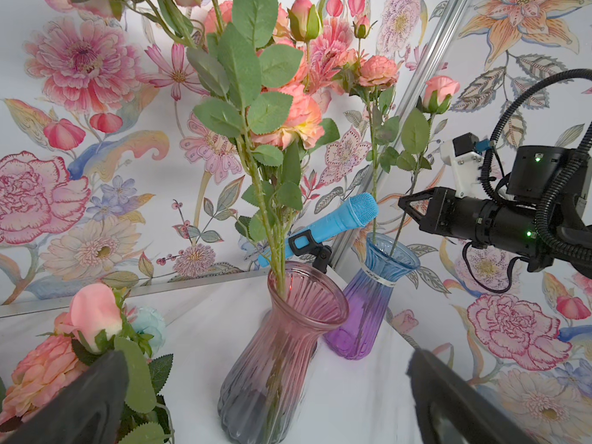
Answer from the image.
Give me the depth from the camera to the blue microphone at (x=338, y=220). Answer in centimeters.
Depth: 47.7 cm.
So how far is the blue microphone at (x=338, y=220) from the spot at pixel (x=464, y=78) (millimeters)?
Roughly 505 mm in a straight line.
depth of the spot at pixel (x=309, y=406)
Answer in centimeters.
That's 47.6 cm.
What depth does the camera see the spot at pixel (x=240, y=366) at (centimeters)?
Maybe 37.7 cm.
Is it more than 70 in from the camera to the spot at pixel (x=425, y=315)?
no
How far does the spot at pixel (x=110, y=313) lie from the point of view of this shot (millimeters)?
Approximately 264 mm.
